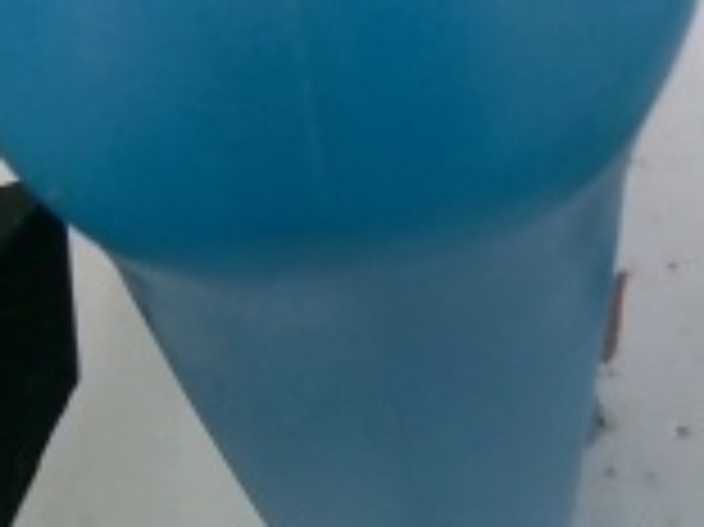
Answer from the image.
Estimate the true distance between point (606,370) and point (233,497). In centimeters, please.
~8.1 centimetres.
Estimate the true distance between point (279,415) and point (315,411). In centimeters, please.
~0.4 centimetres.
Estimate the true distance between point (252,388) and point (143,470). In centimeters, please.
~14.1 centimetres.
Give me the depth of point (252,388). In centimeters, please.
~7.7 centimetres.
